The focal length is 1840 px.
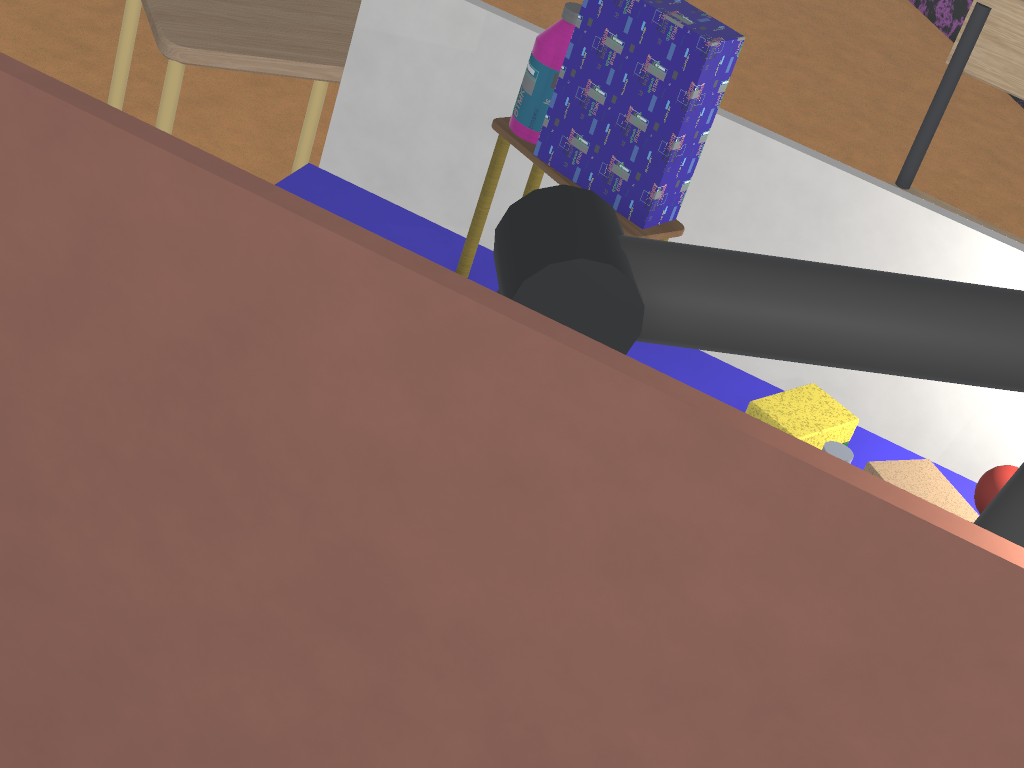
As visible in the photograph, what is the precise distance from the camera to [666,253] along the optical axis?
140.5 centimetres

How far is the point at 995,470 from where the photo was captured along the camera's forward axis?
1.987 m

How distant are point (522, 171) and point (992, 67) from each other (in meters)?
1.305

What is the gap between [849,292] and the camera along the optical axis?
1414 mm

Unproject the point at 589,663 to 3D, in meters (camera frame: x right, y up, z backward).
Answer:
(0.048, -0.174, -1.141)

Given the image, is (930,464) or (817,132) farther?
(817,132)

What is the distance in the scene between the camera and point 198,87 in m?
3.891

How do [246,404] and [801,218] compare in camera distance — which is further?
[801,218]

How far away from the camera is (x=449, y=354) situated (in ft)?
3.565

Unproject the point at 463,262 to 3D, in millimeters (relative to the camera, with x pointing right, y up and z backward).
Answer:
(-56, 140, -2108)

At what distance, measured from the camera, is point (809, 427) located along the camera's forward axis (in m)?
1.989

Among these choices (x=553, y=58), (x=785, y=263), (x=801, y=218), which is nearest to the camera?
(x=785, y=263)

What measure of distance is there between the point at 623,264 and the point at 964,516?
71.5cm

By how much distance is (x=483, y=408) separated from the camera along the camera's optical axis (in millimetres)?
1093

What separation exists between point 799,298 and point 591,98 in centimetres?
57.5

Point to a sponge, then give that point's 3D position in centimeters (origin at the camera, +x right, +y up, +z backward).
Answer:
(806, 415), at (32.2, -3.4, -200.9)

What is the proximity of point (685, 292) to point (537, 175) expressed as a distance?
724mm

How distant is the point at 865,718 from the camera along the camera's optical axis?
1077 millimetres
